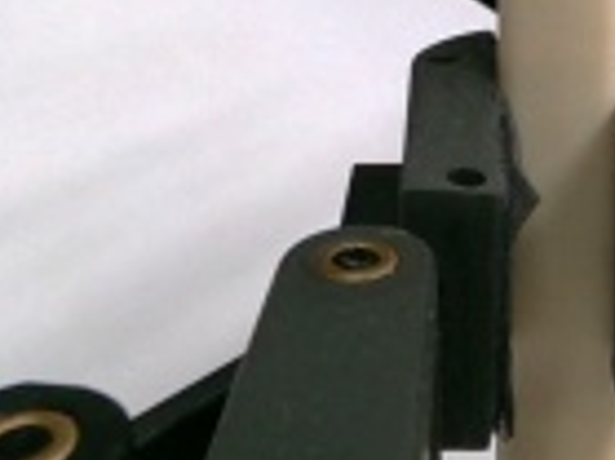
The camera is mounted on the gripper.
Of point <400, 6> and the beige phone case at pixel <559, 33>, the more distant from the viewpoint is point <400, 6>.
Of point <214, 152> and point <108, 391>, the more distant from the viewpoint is point <214, 152>.
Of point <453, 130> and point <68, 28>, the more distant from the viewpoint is point <68, 28>.
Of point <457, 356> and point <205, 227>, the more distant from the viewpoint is point <205, 227>.
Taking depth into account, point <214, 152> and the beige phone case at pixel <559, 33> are 28 cm apart.
